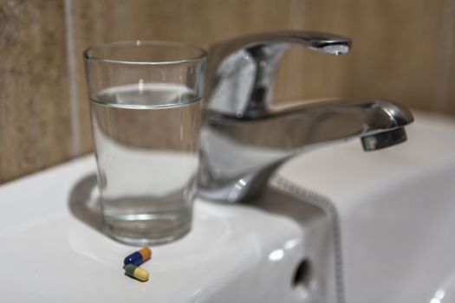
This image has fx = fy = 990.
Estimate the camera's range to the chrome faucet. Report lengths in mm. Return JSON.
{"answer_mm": 609}
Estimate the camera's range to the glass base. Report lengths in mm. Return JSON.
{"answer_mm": 575}
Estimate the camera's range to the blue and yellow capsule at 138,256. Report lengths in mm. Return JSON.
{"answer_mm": 544}
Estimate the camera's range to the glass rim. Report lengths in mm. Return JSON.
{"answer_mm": 606}
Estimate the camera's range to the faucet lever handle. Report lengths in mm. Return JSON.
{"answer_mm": 613}
